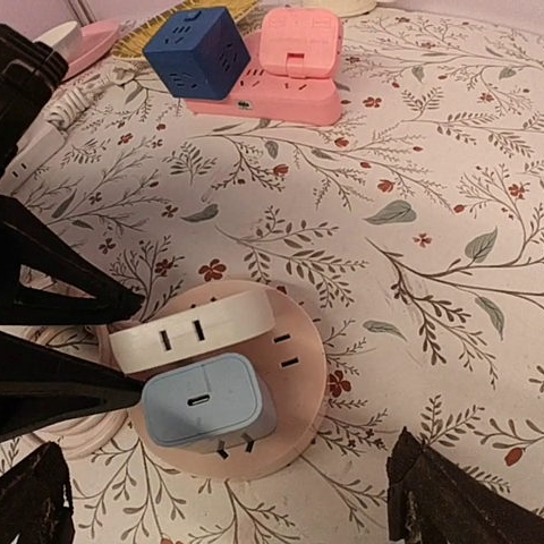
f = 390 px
If a second camera were placed far out along the first camera's view direction, facing back at it, which object would it see as closer, the blue cube at 197,56 or the round pink socket?
Answer:
the blue cube
Which way would a fan aimed from the blue cube at 197,56 at the round pink socket push the air, left or right as seen by the camera?
Answer:
right
Interpolating halfway from the blue cube at 197,56 toward the round pink socket, is the new point to the right or left of where you started?
Answer:
right
